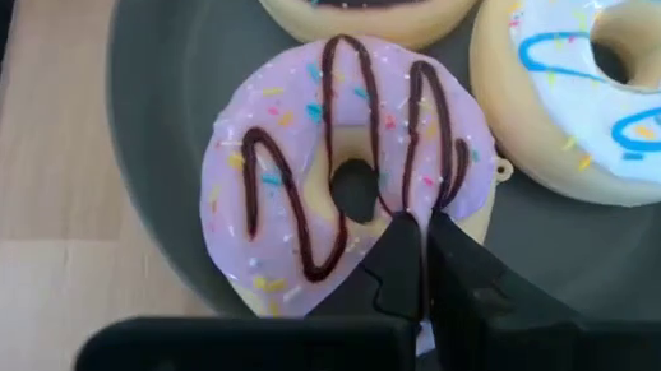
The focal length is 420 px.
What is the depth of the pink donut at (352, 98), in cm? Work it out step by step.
Physical size ≈ 7.2 cm
Opposite edges: (201, 222), (478, 106)
Size in pixels = √((478 - 201)² + (222 - 106)²) = 300 px
Distance = focal length · physical size / size in pixels = 420 · 7.2 / 300 = 10.1 cm
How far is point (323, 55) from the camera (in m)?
0.101
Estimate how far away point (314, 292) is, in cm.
9.5
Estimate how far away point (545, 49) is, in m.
0.105
